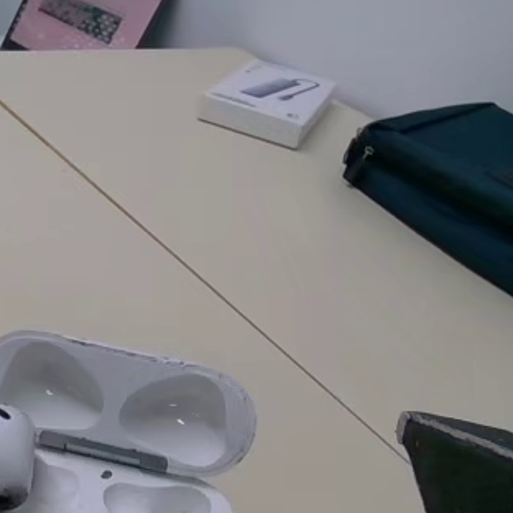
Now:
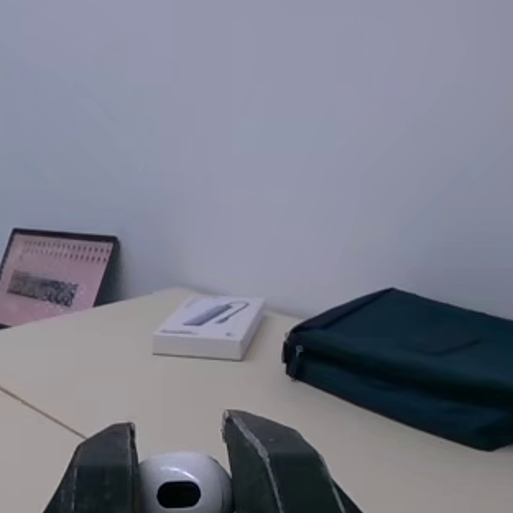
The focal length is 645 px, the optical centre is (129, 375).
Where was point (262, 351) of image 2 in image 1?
[321, 144]
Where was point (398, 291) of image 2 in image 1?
[498, 109]
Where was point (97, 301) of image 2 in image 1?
[142, 43]
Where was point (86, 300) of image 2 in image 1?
[129, 38]
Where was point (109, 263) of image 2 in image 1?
[164, 0]
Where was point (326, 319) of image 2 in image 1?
[409, 122]
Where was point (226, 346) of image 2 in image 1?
[284, 128]
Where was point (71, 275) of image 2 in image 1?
[117, 4]
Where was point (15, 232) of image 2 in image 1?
out of view
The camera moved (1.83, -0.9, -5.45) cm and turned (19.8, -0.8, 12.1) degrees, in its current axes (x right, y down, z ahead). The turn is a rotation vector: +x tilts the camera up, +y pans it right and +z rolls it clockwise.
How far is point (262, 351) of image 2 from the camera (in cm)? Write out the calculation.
In image 1: (321, 144)
Lens distortion: small
Corrected for the turn = (321, 144) rotated by (-19.8, 0.8, -12.1) degrees = (291, 341)
Parallax in x = 291 - 262 = 29 px
Pixels from centre = 291 - 129 = 162 px
Depth = (focal length * move right - pixels from centre * move ahead) / parallax = (645 * 1.83 - 162 * (-5.45)) / 29 = (1180.35 - (-882.9)) / 29 = 2063.25 / 29 = 71.1 cm
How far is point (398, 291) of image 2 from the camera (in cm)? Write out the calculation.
In image 1: (498, 109)
Lens distortion: too large to triangulate
Estimated depth ≈ 68.0 cm
